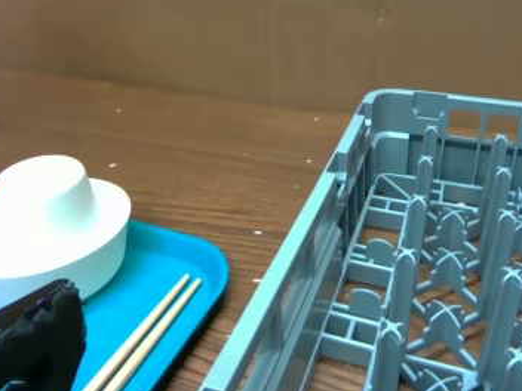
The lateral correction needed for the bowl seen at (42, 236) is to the left.
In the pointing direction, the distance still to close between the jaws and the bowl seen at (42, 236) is 7 inches.
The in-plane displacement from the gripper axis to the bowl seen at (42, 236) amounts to 7 inches left and 5 inches down.
